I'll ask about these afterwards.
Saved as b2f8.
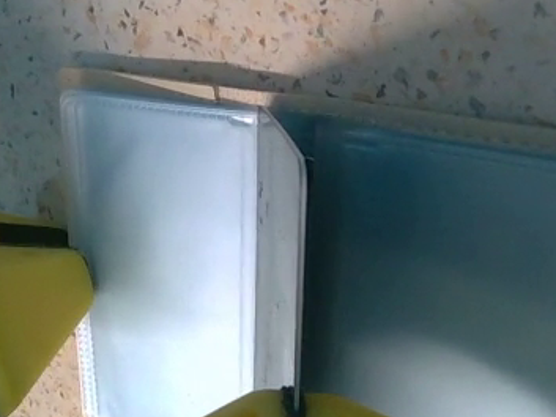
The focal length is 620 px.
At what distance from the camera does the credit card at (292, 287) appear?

Roughly 129 millimetres from the viewpoint.

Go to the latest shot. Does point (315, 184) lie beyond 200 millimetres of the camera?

no

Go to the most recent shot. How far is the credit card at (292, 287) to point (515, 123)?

Close to 55 millimetres.

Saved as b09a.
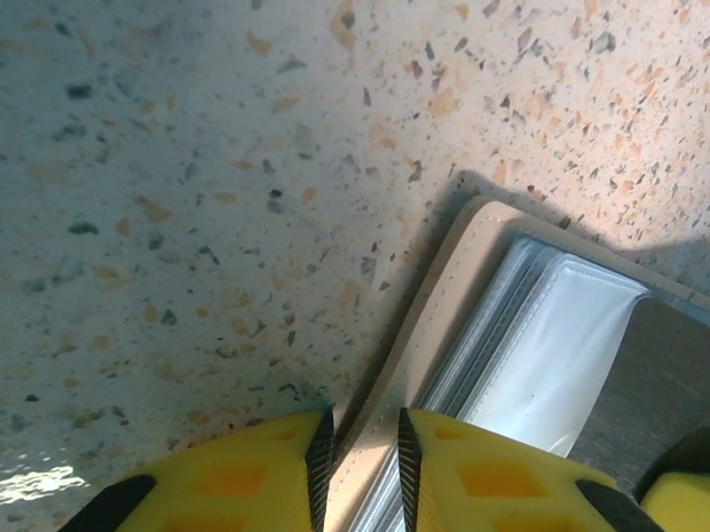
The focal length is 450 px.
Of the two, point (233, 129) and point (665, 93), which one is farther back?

Farther: point (665, 93)

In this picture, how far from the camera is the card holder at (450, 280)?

About 85 millimetres from the camera.

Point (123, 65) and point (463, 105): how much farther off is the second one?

The gap is 24 millimetres.

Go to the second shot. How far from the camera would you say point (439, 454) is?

Approximately 68 millimetres.

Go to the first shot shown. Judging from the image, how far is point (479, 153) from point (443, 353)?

About 39 millimetres apart.

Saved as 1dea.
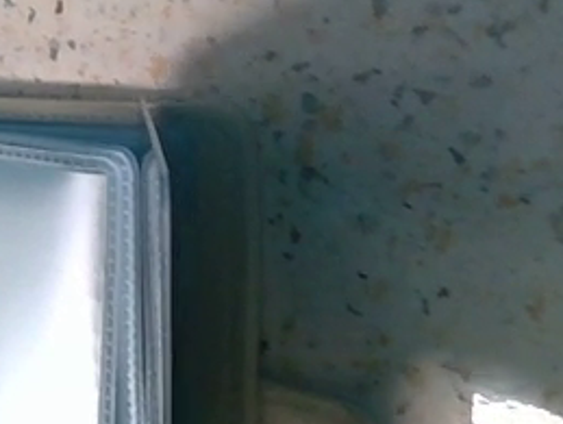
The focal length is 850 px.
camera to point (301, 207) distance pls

Roughly 120 millimetres.

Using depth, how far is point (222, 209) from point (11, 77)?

Roughly 49 millimetres in a straight line.

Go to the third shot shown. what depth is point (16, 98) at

About 143 millimetres from the camera.

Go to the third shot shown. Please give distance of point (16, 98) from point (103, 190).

My estimate is 39 millimetres.

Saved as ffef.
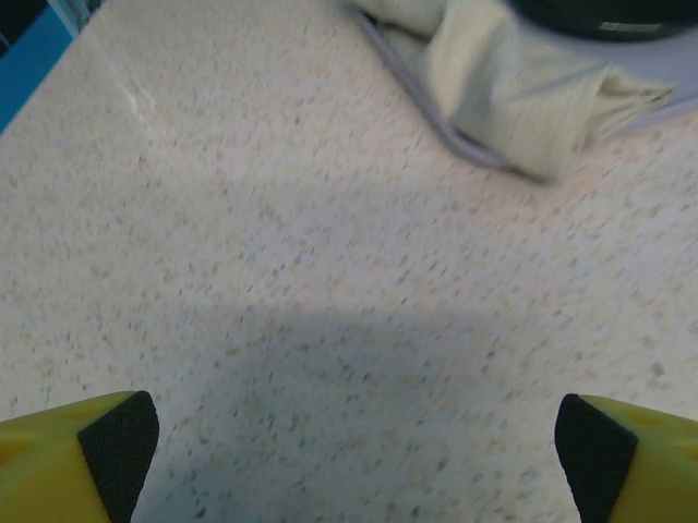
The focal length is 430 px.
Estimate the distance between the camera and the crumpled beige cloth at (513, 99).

207 millimetres.

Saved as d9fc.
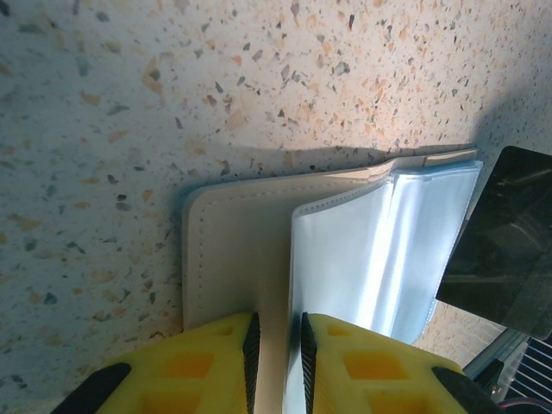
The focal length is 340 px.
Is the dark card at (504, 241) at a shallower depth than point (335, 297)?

no

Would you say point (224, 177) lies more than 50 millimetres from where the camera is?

yes

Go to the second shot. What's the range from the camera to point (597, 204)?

About 103 millimetres from the camera.

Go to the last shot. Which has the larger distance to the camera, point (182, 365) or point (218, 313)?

Point (218, 313), I'd say.

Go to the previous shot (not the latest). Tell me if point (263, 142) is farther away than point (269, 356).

yes

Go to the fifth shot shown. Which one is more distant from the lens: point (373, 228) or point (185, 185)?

Probably point (373, 228).

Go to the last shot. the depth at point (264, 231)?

It's 89 millimetres away.

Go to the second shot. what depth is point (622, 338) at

Its depth is about 116 millimetres.

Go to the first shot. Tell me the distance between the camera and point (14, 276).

Roughly 139 millimetres from the viewpoint.

